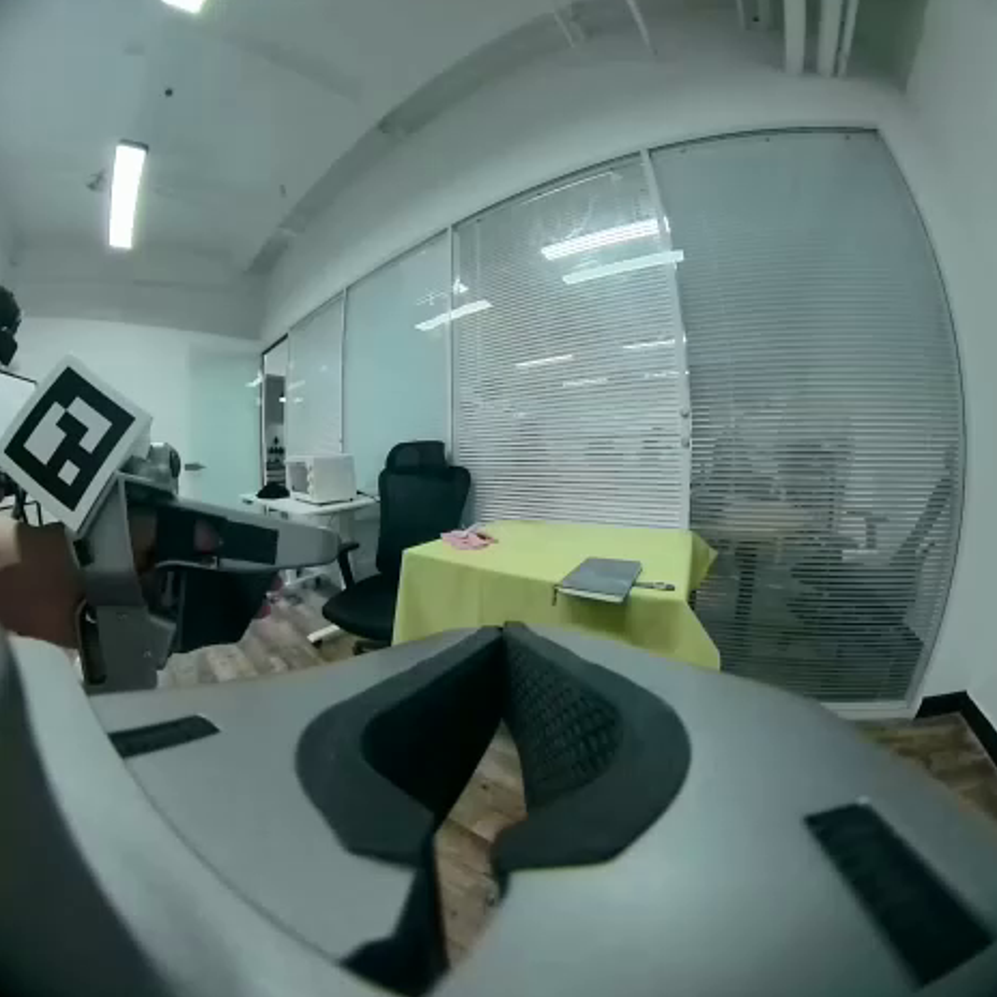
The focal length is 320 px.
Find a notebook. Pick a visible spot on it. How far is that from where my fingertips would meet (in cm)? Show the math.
Where the fingertips would meet: pixel (491, 615), depth ≈ 10.7 cm
Notebook: pixel (604, 579), depth ≈ 65.9 cm
Ahead = object depth - fingertip depth = 65.9 - 10.7 = 55.2 cm
Right of the fingertips ≈ 20.7 cm
Down from the fingertips ≈ 19.6 cm
Distance = sqrt(ahead^2 + right^2 + down^2) = sqrt(55.2^2 + 20.7^2 + 19.6^2) = 62.1 cm
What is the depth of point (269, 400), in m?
3.108
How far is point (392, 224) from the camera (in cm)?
185.2
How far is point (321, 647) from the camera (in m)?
1.460
